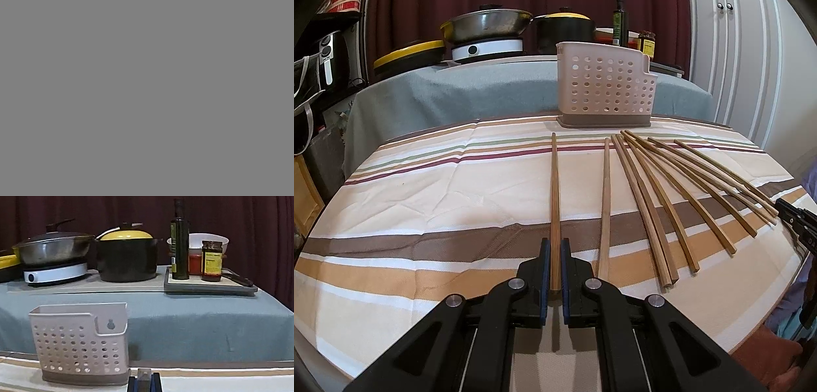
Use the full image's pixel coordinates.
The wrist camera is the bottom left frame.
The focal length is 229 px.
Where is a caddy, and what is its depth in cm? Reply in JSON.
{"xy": [80, 340], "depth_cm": 39.7}
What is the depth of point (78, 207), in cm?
103.0
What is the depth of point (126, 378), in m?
0.431
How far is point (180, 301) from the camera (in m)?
0.624
